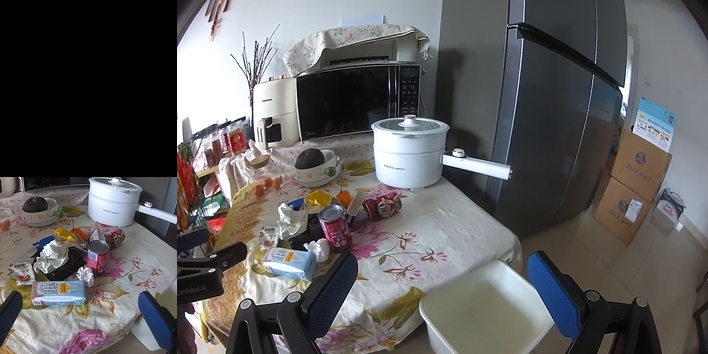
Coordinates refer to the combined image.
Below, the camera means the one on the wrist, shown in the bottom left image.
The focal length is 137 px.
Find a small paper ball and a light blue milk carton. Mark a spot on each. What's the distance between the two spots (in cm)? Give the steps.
Small paper ball: pixel (86, 275), depth ≈ 31.5 cm
Light blue milk carton: pixel (59, 293), depth ≈ 27.7 cm
Gap in the image plane ≈ 6.7 cm
Depth gap = 31.5 - 27.7 = 3.8 cm
Distance = √(gap in the image plane² + depth gap²) = √(6.7² + 3.8²) = 7.7 cm
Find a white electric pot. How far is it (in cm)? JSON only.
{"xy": [113, 201], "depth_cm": 47.6}
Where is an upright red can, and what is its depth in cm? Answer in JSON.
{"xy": [98, 257], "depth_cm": 30.7}
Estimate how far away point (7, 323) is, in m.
0.078
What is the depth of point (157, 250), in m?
0.455
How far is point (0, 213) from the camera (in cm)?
43.7
